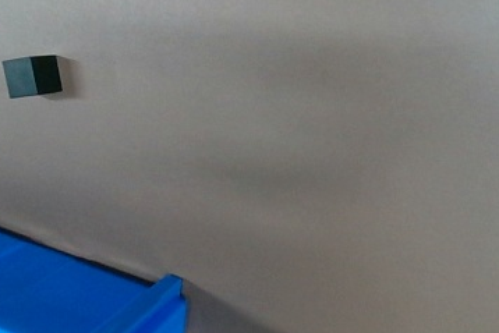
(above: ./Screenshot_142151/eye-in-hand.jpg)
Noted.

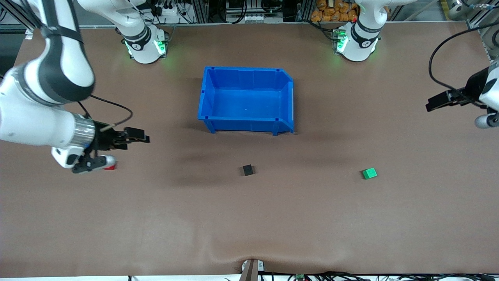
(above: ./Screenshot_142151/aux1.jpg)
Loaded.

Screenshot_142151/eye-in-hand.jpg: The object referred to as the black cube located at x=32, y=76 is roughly 50 millimeters long.
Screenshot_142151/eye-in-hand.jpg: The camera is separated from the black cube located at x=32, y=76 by 477 millimeters.
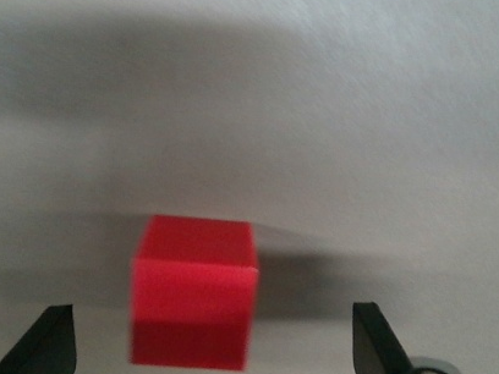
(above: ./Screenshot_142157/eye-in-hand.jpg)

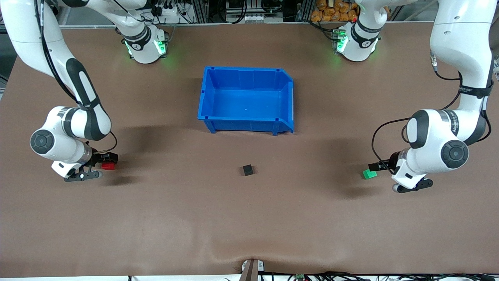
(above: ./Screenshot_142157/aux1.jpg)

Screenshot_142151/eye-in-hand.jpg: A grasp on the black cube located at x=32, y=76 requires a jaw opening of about 34 millimeters.
